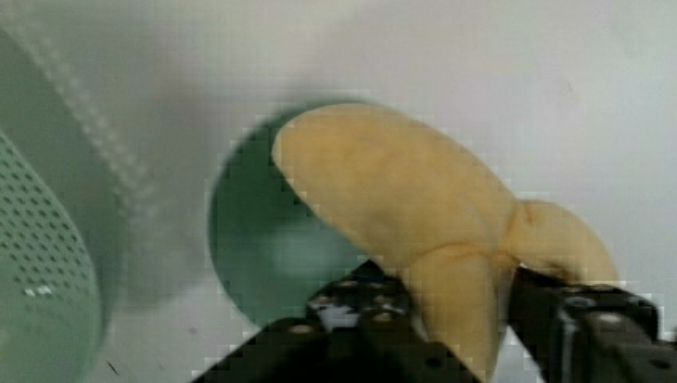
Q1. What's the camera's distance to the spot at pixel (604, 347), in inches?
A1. 4.0in

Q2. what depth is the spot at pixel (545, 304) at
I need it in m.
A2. 0.133m

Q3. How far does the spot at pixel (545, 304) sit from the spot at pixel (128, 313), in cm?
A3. 23.7cm

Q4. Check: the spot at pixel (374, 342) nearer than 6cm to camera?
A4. no

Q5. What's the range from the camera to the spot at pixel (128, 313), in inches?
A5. 11.2in

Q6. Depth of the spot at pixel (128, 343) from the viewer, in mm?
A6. 285mm

